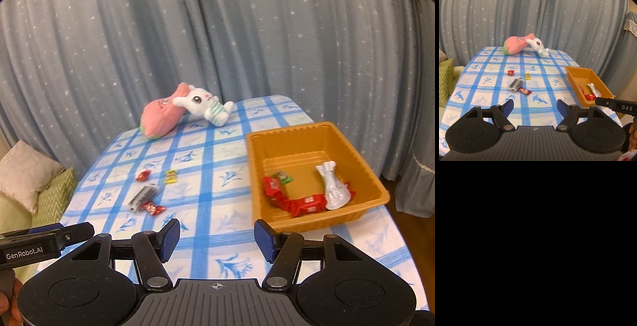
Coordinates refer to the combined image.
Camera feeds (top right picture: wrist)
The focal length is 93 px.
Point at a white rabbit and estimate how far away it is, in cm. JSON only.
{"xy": [539, 46], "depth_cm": 61.2}
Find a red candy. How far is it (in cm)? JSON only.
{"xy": [510, 72], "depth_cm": 46.0}
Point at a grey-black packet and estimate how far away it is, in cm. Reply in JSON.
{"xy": [516, 84], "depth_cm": 38.8}
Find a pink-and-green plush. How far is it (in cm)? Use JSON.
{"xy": [516, 44], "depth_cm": 58.7}
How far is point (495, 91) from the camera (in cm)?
36.6
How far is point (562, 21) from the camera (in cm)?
77.5
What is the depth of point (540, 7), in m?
0.641
